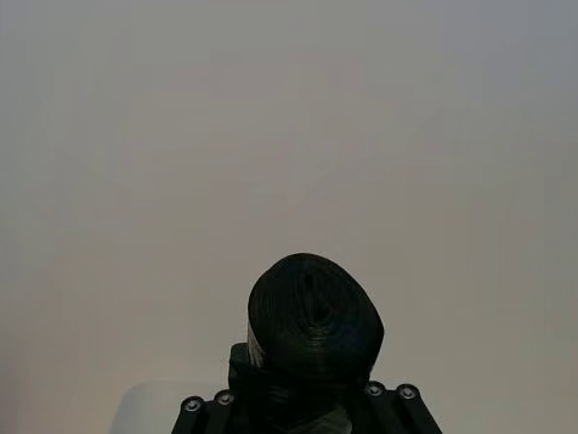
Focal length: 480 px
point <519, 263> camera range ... 17 inches.
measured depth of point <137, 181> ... 15 inches.
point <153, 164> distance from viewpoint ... 15 inches.
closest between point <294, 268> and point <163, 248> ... Point <294, 268>.
